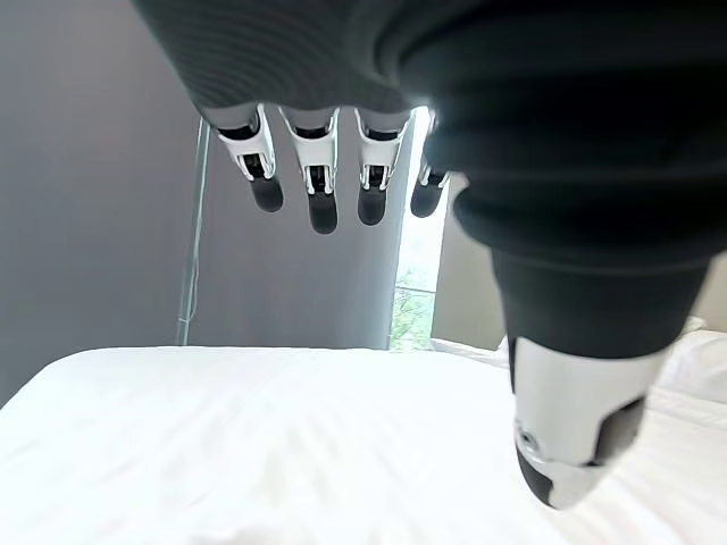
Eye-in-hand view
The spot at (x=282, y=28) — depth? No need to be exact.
About 64 millimeters
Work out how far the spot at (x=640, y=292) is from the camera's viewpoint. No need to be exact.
About 62 millimeters
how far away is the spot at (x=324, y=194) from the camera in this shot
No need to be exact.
About 180 millimeters
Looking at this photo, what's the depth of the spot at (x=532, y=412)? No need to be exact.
About 87 millimeters
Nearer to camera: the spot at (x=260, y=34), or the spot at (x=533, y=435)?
The spot at (x=260, y=34)
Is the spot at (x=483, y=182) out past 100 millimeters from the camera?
No
